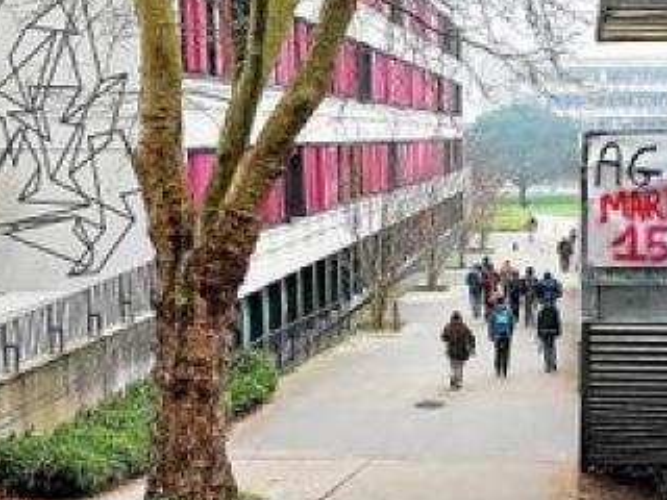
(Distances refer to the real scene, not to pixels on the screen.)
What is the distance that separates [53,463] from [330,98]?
16.1 m

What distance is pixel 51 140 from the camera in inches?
668

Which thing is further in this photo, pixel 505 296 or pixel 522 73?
pixel 505 296

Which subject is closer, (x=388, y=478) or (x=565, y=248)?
(x=388, y=478)

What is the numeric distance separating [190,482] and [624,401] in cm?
472

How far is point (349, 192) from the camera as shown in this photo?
27.2 metres

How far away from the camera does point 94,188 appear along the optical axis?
1690 centimetres

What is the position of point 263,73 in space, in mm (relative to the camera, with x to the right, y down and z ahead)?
(-604, -1561, 8693)

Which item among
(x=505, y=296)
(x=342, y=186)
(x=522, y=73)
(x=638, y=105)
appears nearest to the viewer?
(x=522, y=73)

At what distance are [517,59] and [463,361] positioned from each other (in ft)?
29.0

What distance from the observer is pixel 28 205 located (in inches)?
681

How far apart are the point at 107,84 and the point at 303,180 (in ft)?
24.3

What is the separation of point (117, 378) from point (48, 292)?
118 inches

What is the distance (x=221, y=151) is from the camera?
8878 millimetres

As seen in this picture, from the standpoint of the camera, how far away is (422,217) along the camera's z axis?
99.9 feet

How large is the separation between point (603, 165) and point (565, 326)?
18.2 m

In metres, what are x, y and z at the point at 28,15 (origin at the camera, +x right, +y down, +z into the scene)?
(-4.98, -3.90, 16.78)

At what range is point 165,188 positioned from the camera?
9265 mm

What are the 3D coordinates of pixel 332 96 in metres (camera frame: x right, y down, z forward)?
(-0.01, -4.06, 25.79)

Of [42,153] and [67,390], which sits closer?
[67,390]

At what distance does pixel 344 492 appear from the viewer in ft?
34.0

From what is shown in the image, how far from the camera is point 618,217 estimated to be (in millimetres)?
6639

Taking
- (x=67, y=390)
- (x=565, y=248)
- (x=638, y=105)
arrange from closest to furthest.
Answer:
(x=67, y=390) < (x=565, y=248) < (x=638, y=105)
